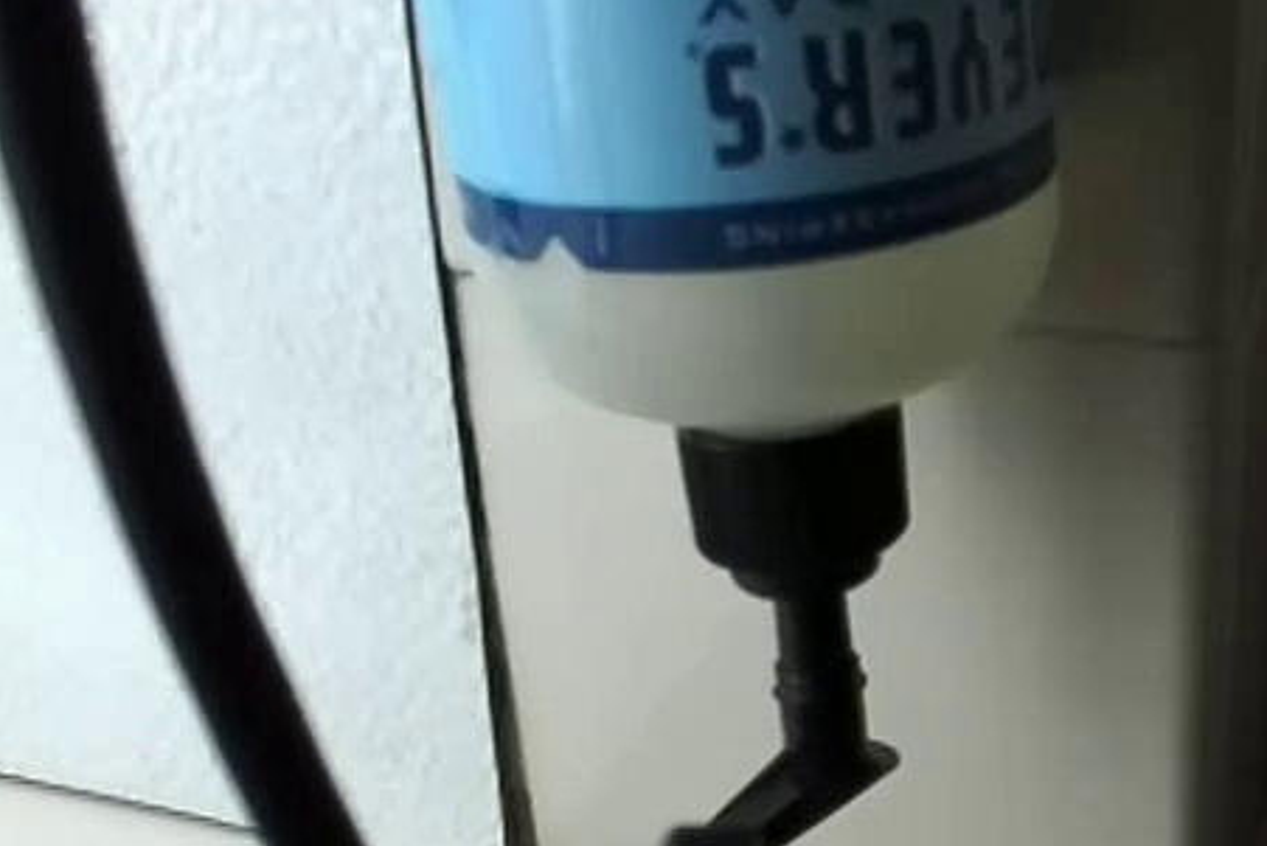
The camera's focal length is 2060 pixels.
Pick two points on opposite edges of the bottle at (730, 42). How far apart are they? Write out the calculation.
Physical size ≈ 6.0 cm
Endpoints: (424, 53), (1047, 31)
Size in pixels = √((1047 − 424)² + (53 − 31)²) = 623 px
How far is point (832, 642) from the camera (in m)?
0.237
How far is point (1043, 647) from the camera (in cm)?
28.8
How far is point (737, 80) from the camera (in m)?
0.182
